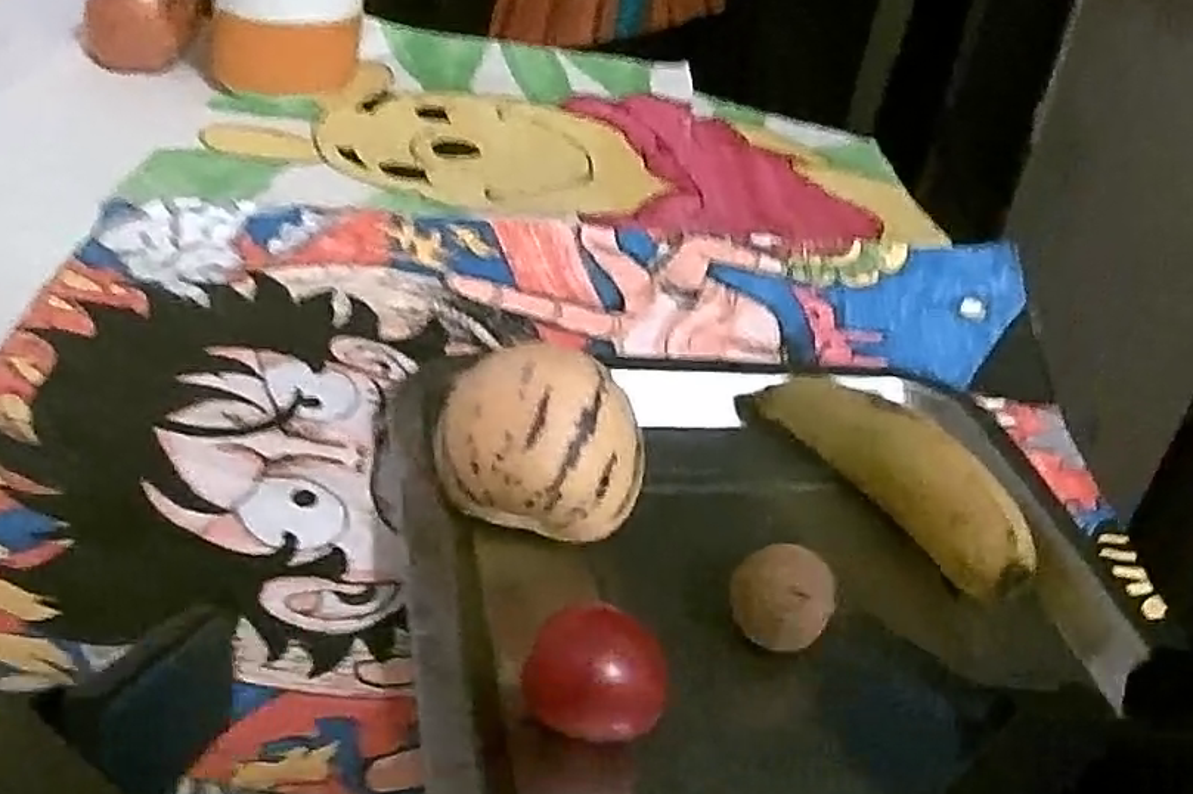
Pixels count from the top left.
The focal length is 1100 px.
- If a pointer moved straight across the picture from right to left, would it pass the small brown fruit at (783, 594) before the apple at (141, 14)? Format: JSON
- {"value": "yes"}
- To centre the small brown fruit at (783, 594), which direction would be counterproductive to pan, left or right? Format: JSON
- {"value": "left"}
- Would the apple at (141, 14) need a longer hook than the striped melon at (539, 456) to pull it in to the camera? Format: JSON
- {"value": "yes"}
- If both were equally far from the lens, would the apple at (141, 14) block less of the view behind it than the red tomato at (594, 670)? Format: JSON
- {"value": "no"}
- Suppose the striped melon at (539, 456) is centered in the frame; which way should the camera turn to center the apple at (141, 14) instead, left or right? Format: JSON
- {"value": "left"}
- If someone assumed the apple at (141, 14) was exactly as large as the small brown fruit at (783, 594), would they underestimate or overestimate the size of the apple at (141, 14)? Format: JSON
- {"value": "underestimate"}
